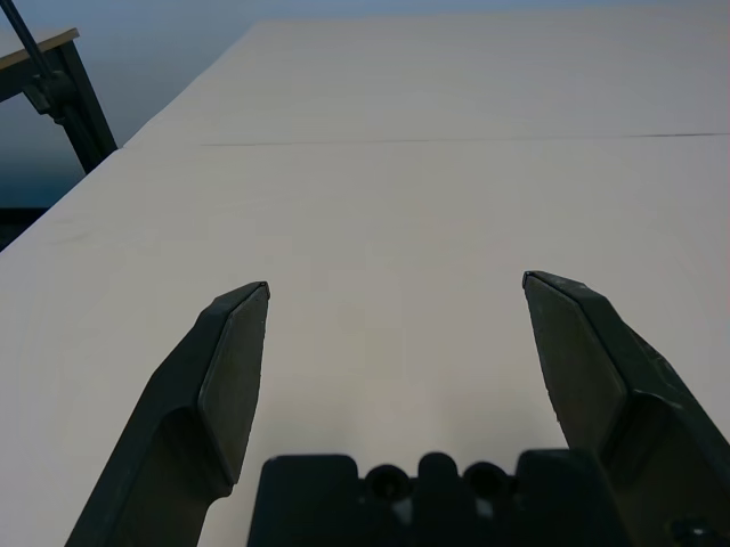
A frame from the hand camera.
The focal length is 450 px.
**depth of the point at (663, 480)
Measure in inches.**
2.9 inches or so.

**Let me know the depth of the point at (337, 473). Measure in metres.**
I'd say 0.065 metres.

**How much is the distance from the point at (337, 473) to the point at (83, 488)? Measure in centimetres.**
I'd say 18.7 centimetres.

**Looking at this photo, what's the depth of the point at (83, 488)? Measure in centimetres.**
I'd estimate 19.5 centimetres.

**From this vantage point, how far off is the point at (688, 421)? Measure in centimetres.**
That's 7.0 centimetres.

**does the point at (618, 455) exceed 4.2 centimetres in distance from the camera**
yes

